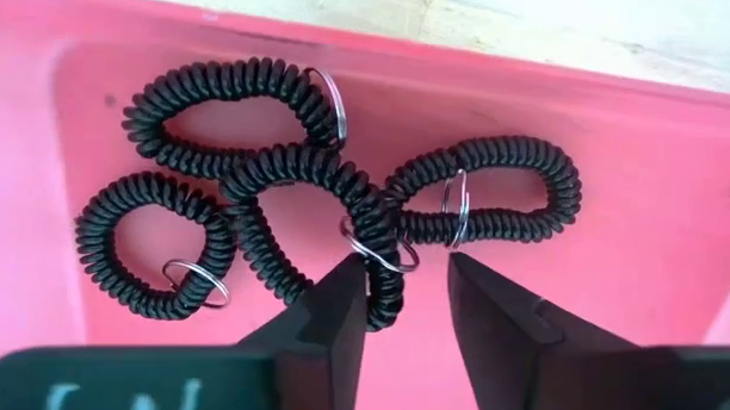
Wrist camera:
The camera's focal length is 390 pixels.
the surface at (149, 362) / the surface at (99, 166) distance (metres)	0.111
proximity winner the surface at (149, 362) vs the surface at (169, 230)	surface at (149, 362)
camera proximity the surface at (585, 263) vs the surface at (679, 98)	surface at (679, 98)
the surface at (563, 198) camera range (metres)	0.114
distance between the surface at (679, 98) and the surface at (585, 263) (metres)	0.060
